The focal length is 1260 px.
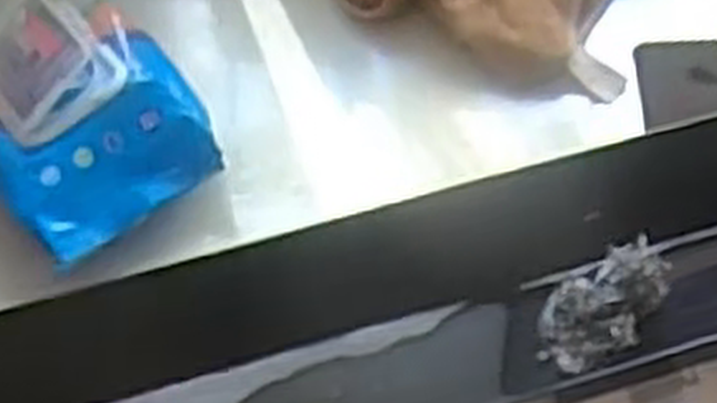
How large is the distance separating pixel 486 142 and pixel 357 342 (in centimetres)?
12.5

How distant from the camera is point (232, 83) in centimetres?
65.6

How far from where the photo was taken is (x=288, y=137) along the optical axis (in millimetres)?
635

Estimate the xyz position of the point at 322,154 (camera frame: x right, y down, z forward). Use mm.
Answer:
(-17, -23, 627)

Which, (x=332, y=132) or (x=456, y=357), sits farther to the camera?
(x=332, y=132)

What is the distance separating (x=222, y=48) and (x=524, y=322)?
0.737ft

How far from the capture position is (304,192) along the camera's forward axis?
613mm

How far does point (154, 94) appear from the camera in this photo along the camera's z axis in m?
0.610

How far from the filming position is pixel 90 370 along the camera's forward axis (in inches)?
28.63

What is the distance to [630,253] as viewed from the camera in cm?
56.2

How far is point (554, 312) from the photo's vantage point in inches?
22.01

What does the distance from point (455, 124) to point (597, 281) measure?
11.7cm

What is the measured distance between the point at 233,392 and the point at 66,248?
4.05 inches

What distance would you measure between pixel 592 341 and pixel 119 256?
0.721 ft

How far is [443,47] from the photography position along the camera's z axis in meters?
0.660

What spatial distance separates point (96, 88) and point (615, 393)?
0.275 metres

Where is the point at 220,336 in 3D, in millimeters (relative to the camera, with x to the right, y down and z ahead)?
(-78, 77, 724)

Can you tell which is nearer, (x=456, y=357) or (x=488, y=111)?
(x=456, y=357)

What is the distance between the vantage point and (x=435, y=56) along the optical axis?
2.175ft

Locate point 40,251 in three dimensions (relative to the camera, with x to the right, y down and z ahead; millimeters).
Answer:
(-147, 24, 595)
